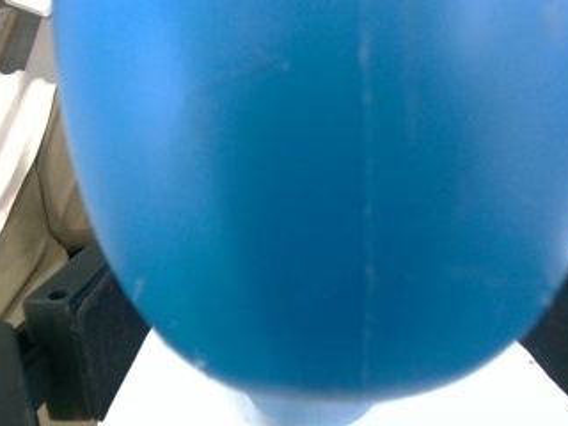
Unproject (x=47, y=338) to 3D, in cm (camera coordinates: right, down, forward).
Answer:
(-3.9, 2.1, 6.3)

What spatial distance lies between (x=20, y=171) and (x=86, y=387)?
1.121 ft

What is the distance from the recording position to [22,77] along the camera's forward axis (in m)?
0.367

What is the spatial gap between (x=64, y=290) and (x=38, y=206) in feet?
1.138

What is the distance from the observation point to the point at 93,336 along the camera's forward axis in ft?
0.219

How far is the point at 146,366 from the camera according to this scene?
0.556 feet

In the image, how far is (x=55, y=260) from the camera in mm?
343

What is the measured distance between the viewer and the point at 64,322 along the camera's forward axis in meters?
0.062

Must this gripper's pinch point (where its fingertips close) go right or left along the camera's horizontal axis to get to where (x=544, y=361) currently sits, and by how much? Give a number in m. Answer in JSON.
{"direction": "right", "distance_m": 0.044}

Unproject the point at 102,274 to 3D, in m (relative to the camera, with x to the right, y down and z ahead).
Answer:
(-0.034, 0.011, 0.072)

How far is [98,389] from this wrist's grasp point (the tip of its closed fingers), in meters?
0.066

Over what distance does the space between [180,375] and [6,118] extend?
30.4 centimetres

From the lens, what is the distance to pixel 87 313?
0.214 feet

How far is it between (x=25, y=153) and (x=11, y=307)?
0.138 metres

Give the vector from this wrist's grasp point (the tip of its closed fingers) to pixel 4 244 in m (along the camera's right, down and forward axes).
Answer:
(-0.236, 0.019, 0.200)

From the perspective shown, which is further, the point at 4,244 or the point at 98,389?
the point at 4,244

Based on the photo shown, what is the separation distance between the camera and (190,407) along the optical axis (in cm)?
16.1

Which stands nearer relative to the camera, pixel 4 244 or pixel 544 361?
pixel 544 361

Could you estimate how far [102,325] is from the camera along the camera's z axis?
2.74 inches

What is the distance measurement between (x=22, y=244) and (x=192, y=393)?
24.7 cm

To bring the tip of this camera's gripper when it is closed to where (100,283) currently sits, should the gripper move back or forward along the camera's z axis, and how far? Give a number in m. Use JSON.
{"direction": "back", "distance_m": 0.042}

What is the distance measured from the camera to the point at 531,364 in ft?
0.534

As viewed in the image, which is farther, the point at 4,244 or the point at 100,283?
the point at 4,244

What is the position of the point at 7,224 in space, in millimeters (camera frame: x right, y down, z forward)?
(-229, 10, 320)

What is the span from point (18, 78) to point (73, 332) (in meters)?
0.397
